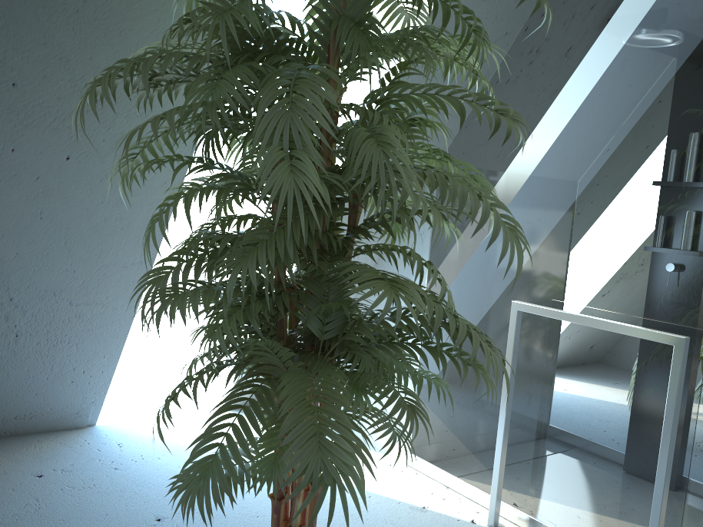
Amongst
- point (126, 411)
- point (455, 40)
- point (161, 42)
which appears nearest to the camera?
point (161, 42)

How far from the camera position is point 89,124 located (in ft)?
6.88

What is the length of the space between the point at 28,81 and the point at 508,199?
1714mm

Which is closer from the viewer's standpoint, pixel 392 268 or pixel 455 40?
pixel 455 40

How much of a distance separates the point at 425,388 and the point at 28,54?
2016 mm

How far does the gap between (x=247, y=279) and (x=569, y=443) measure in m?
1.48

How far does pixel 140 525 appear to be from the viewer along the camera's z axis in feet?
7.64

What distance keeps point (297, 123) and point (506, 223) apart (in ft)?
1.47

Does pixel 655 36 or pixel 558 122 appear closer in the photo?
pixel 655 36

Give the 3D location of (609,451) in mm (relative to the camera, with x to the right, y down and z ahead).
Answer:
(863, 629, 2295)

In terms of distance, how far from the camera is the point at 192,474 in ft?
4.47

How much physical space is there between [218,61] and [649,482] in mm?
1826

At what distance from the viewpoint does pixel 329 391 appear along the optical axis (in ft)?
4.28

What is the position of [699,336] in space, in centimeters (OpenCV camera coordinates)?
(104, 22, 207)

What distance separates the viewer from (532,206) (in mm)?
2560

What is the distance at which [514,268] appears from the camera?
8.62 feet

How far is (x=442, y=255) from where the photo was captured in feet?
9.64

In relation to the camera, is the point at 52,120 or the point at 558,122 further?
the point at 558,122

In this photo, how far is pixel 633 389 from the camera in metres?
2.23

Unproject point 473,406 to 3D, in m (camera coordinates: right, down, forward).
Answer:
(0.50, 0.58, 2.78)

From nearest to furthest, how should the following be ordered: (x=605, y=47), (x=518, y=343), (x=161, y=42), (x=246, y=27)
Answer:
(x=246, y=27) < (x=161, y=42) < (x=605, y=47) < (x=518, y=343)

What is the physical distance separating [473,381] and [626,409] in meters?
0.67

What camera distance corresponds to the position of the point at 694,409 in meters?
2.08
